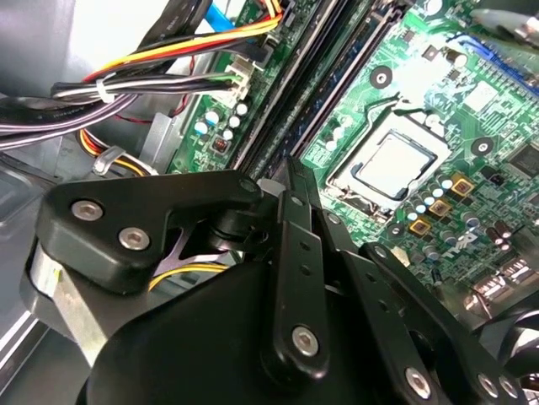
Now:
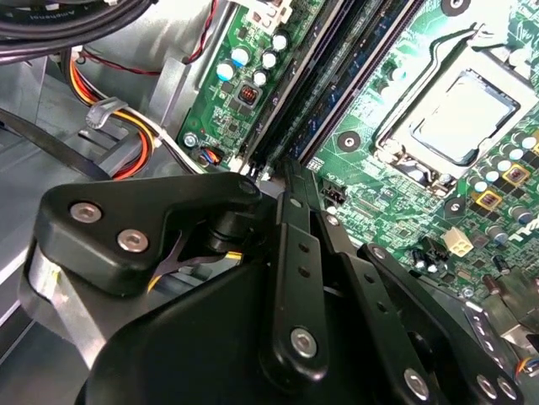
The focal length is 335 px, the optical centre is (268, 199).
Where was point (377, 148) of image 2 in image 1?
[327, 186]
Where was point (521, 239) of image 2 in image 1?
[452, 256]
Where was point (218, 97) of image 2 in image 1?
[197, 144]
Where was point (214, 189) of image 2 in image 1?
on the gripper
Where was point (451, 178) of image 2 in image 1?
[389, 209]
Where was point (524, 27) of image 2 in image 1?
[436, 97]
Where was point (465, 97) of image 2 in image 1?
[393, 149]
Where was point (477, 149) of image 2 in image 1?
[407, 188]
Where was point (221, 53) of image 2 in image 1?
[198, 111]
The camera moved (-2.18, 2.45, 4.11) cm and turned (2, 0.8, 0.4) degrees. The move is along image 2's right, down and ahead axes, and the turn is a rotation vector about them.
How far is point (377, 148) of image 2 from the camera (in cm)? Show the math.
In image 1: (327, 186)
Lens distortion: small
Corrected for the turn = (327, 186) rotated by (-2, -0.8, -0.4) degrees = (322, 197)
Parallax in x = 322 - 377 = -55 px
Pixels from centre = 322 - 268 = 54 px
Depth = (focal length * move right - pixels from centre * move ahead) / parallax = (335 * (-2.18) - 54 * 4.11) / (-55) = (-730.3 - 221.94) / (-55) = -952.24 / (-55) = 17.3 cm
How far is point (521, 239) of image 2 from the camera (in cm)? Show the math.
In image 1: (452, 256)
Lens distortion: small
Corrected for the turn = (452, 256) rotated by (-2, -0.8, -0.4) degrees = (448, 266)
Parallax in x = 448 - 521 = -73 px
Pixels from centre = 448 - 268 = 180 px
Depth = (focal length * move right - pixels from centre * move ahead) / parallax = (335 * (-2.18) - 180 * 4.11) / (-73) = (-730.3 - 739.8) / (-73) = -1470.1 / (-73) = 20.1 cm
